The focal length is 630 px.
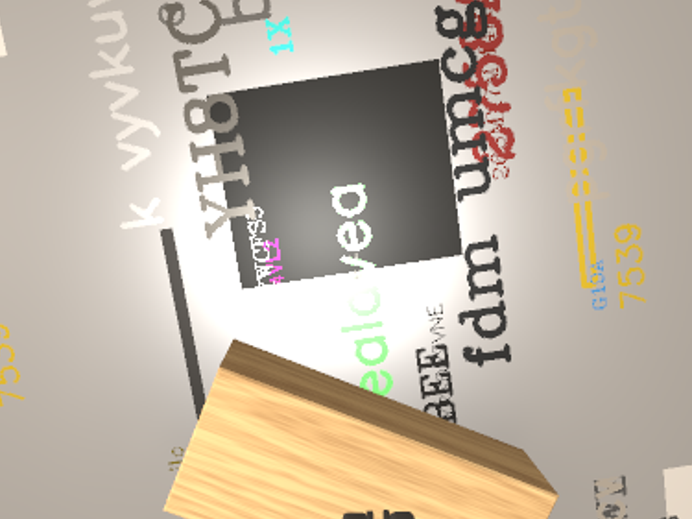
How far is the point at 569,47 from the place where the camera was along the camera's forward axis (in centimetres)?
18.1

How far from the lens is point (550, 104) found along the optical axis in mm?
183

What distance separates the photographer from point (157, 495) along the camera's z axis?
19.1 cm

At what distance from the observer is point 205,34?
175 millimetres

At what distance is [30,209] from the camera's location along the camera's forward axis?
0.585ft

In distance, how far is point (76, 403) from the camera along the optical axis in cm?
18.6

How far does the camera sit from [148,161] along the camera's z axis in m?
0.178

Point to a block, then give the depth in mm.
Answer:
(358, 457), 161 mm
